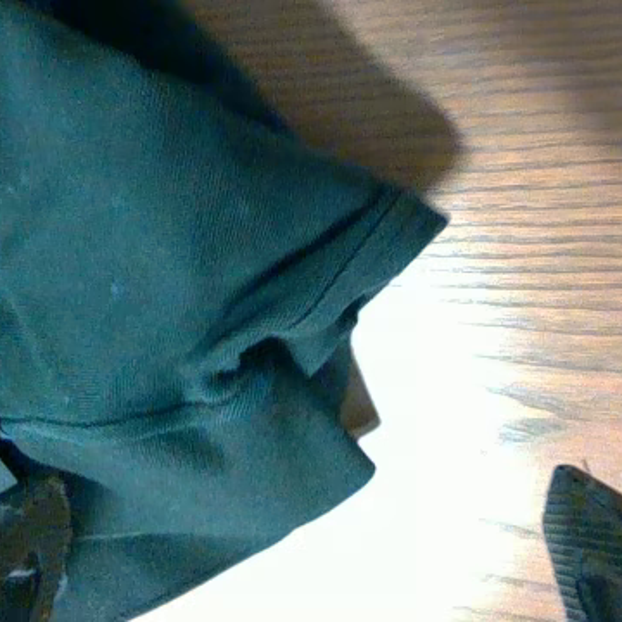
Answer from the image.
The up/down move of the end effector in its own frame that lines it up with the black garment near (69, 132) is 5.0 centimetres up.
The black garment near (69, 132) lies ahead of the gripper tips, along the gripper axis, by 9.8 centimetres.
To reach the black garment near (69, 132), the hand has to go left.
